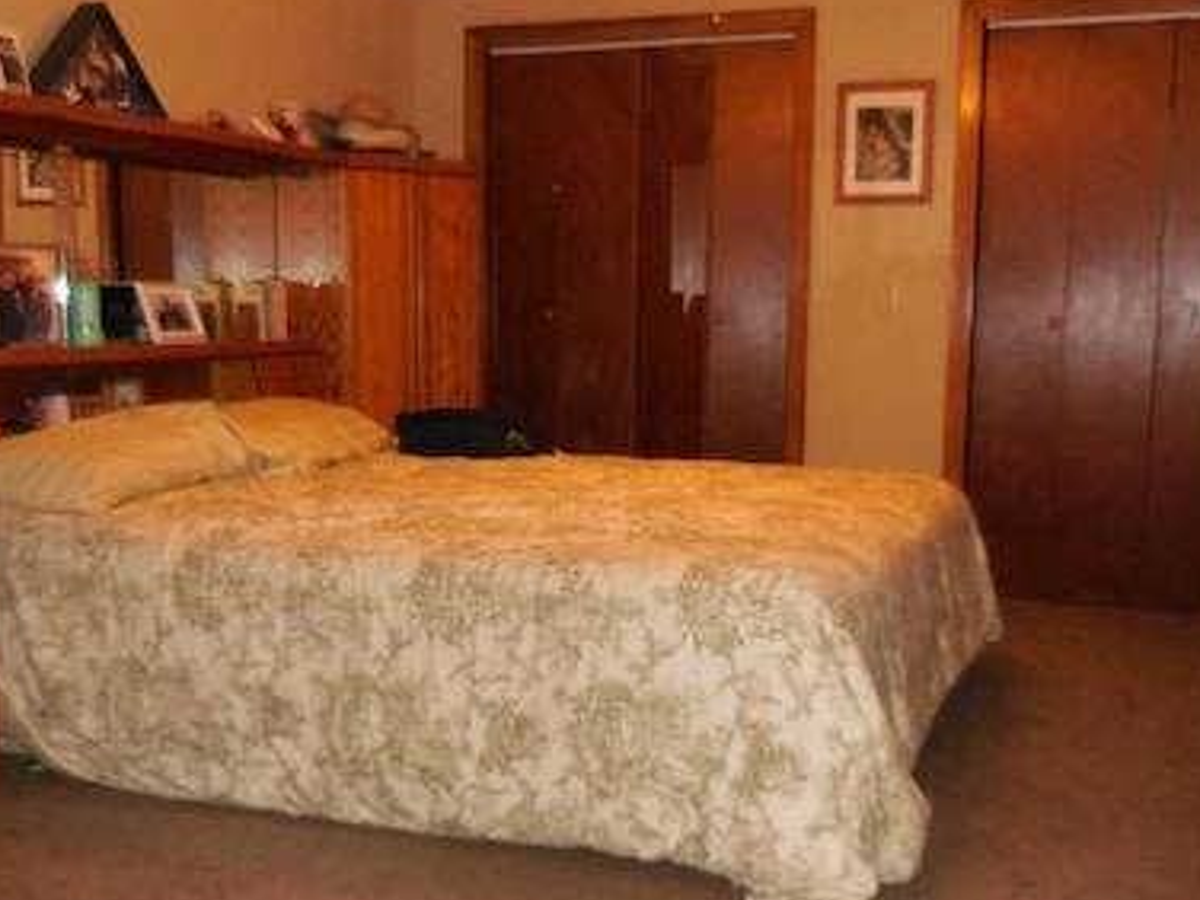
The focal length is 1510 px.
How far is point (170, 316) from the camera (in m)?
4.590
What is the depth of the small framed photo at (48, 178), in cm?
425.4
